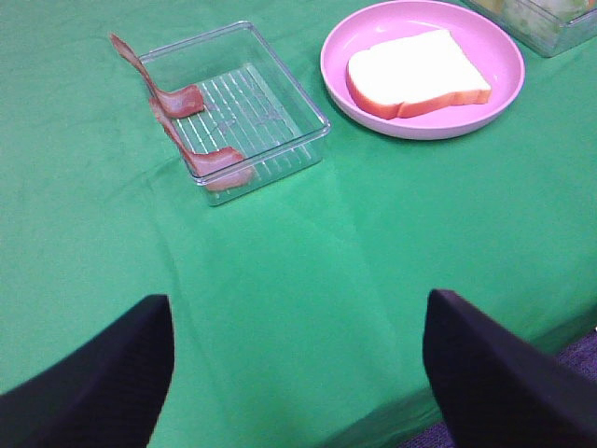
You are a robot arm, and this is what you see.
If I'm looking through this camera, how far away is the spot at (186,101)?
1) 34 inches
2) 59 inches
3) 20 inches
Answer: 3
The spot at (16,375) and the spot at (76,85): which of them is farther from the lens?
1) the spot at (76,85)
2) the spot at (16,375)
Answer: 1
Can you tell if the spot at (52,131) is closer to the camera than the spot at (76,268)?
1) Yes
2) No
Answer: 2
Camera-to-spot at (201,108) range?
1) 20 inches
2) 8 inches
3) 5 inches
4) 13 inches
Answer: 1
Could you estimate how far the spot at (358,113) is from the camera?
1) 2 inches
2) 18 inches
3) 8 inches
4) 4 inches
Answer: 2
